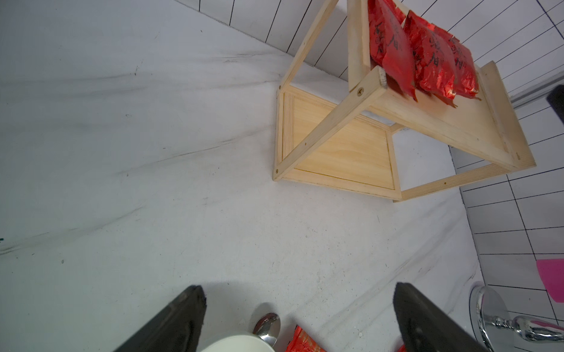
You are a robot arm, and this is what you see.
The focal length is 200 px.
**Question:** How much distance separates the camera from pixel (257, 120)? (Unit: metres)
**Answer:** 0.362

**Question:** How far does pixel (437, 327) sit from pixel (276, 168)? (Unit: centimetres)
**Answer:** 27.9

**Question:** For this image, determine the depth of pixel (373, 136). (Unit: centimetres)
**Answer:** 45.7

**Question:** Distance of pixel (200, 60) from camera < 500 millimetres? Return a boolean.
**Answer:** True

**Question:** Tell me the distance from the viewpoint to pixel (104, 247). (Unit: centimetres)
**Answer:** 23.2

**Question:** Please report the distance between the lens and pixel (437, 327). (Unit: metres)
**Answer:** 0.063

